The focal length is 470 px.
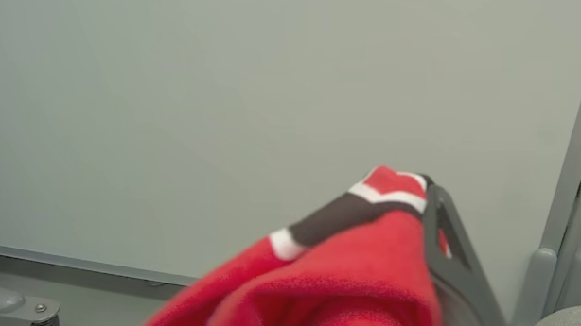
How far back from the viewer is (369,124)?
25.68 inches

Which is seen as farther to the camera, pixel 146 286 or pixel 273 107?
pixel 146 286

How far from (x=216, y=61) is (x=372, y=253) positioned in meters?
0.635

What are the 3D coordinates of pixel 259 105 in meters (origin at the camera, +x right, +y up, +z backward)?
(-0.041, 0.082, -0.689)

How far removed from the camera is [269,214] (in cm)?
75.7

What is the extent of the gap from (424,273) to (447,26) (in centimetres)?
56.2

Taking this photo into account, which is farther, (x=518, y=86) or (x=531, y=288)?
(x=531, y=288)

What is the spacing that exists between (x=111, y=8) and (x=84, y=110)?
16.4 centimetres

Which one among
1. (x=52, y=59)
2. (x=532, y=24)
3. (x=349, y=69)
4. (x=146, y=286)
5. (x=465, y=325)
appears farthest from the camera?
(x=146, y=286)

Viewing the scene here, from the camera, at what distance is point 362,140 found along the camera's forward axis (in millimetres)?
664

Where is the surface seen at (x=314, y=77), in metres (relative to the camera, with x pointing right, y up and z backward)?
(0.034, 0.117, -0.649)

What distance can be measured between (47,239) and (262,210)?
1.289 ft

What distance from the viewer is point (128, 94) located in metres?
0.739

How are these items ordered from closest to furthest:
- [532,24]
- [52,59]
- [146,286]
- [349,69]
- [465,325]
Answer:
[465,325] → [532,24] → [349,69] → [52,59] → [146,286]

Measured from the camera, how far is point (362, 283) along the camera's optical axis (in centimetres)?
6.9

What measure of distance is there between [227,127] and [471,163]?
35.7cm

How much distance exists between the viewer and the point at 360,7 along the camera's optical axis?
1.947 ft

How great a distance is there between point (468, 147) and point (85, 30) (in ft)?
1.826

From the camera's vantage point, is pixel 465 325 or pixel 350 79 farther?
pixel 350 79

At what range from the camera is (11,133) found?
82.5cm

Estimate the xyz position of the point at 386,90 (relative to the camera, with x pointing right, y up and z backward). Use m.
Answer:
(0.130, 0.100, -0.627)

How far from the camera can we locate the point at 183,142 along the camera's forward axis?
0.746 metres

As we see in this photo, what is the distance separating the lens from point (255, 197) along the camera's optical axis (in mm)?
751
